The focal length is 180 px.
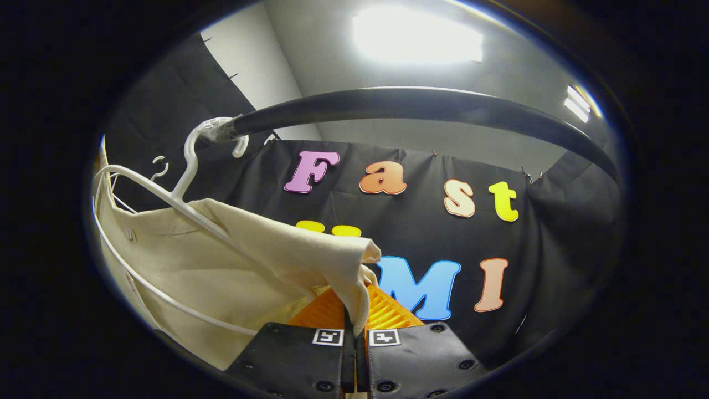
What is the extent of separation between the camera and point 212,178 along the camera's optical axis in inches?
30.96

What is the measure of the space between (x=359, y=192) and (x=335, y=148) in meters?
0.422

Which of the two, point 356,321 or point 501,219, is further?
point 501,219

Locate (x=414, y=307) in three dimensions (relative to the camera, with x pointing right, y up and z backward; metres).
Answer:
(0.217, -0.443, -0.535)

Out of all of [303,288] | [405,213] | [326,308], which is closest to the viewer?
[326,308]

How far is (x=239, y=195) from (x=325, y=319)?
3.380 ft

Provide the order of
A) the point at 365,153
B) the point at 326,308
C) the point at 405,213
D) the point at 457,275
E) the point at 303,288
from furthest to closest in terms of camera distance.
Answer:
1. the point at 365,153
2. the point at 405,213
3. the point at 457,275
4. the point at 303,288
5. the point at 326,308

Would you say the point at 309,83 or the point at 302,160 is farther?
the point at 309,83

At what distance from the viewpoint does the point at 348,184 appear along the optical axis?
88.5cm

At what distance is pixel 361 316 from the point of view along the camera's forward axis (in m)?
0.082

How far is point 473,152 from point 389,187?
2069 mm

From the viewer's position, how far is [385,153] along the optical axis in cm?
100.5

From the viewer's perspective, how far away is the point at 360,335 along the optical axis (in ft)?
0.217

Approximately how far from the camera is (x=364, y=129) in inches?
93.62

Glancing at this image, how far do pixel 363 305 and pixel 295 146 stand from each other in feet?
4.041

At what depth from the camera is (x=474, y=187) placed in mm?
794

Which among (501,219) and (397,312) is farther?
(501,219)

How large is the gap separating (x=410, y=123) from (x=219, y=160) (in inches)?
85.77

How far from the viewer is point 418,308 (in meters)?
0.531

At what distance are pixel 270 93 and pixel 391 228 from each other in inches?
91.91

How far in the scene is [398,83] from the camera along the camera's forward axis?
1.574m

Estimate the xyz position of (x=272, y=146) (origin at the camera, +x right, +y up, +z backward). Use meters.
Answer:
(-0.620, 0.481, -1.156)

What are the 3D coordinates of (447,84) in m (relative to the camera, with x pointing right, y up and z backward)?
(1.002, 1.478, -1.320)
